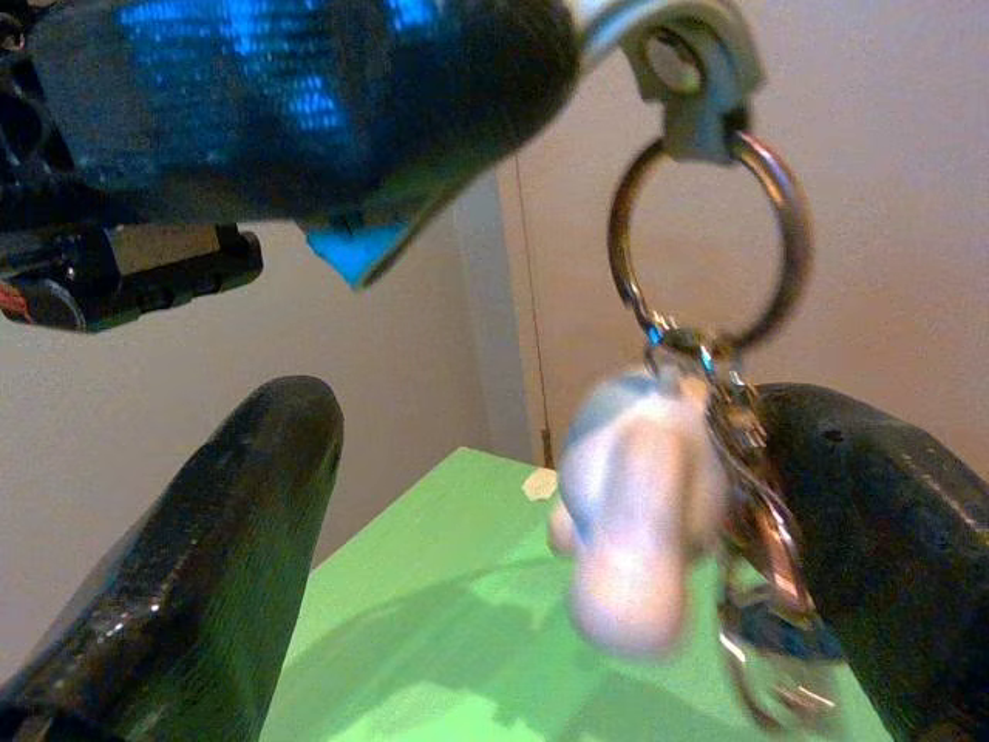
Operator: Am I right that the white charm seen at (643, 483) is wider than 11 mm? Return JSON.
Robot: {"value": true}
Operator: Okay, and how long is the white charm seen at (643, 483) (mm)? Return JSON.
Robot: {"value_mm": 43}
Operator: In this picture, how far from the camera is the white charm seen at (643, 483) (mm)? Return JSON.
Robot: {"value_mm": 90}
